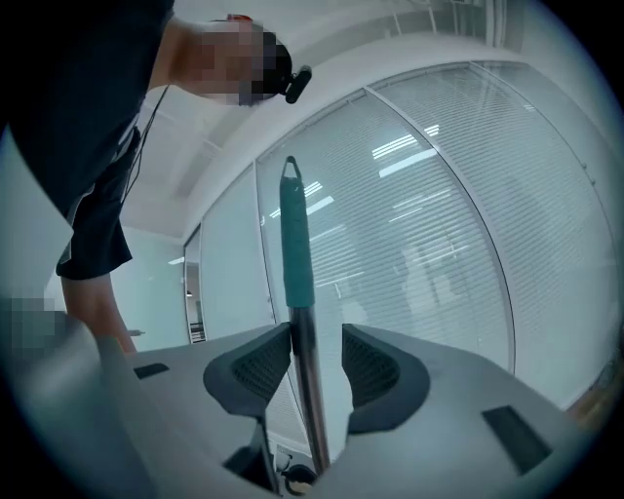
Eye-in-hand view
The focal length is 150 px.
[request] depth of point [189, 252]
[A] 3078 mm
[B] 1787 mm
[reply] B
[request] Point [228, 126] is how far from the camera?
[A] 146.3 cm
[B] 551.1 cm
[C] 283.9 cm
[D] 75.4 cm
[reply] A
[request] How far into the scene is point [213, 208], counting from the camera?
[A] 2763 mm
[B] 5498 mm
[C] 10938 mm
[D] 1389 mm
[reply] D
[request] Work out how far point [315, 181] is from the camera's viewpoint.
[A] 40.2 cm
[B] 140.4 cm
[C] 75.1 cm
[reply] C
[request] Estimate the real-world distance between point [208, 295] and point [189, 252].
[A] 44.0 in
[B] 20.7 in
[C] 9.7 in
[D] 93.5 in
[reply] A
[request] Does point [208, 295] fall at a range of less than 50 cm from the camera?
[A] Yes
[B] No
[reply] B
